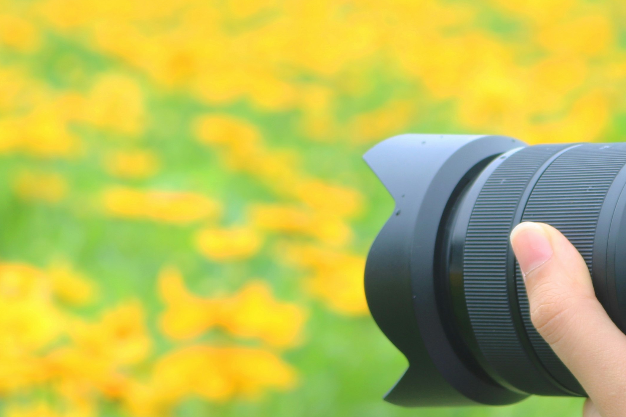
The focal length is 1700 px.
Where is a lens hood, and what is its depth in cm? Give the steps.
Position in the image: (427, 267)
Opposite edges: (423, 135), (432, 405)
Apparent size = √((432 − 423)² + (405 − 135)²) = 270 px
Physical size ≈ 8.8 cm
Distance from the camera = focal length × physical size / apparent size = 1700 × 8.8 / 270 = 55.4 cm
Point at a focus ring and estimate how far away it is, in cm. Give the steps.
Position in the image: (573, 218)
Opposite edges: (541, 363), (589, 145)
Apparent size = √((589 − 541)² + (363 − 145)²) = 223 px
Physical size ≈ 6.9 cm
Distance from the camera = focal length × physical size / apparent size = 1700 × 6.9 / 223 = 52.6 cm
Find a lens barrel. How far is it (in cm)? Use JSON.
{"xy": [480, 271], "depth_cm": 53.3}
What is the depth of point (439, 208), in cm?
54.6
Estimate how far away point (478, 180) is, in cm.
55.1
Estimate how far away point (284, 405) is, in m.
0.85
